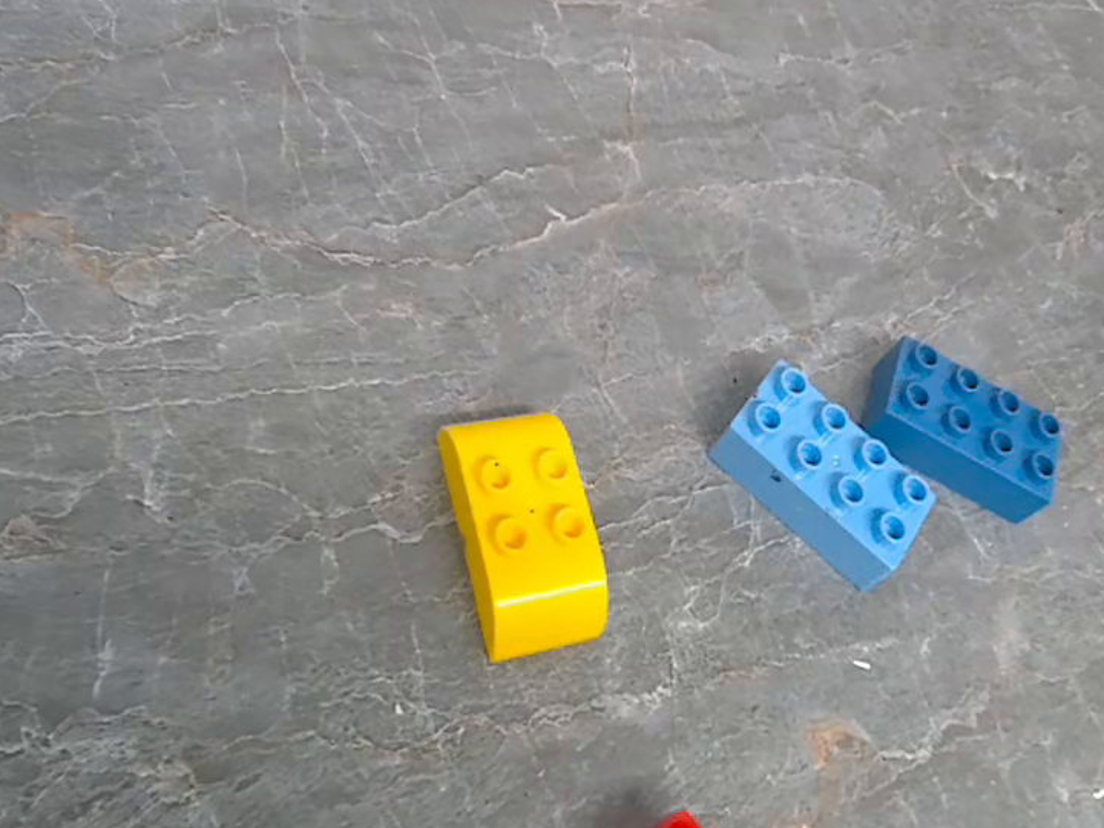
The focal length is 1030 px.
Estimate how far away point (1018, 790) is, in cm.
31.0
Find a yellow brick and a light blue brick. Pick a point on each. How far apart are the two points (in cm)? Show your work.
Yellow brick: pixel (511, 465), depth ≈ 27.4 cm
Light blue brick: pixel (798, 451), depth ≈ 30.5 cm
Difference in the image plane ≈ 8.1 cm
Depth difference = 30.5 - 27.4 = 3.1 cm
Straight-line distance = sqrt(difference in the image plane^2 + depth difference^2) = sqrt(8.1^2 + 3.1^2) = 8.7 cm
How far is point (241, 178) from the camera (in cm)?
30.2
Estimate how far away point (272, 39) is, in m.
0.33
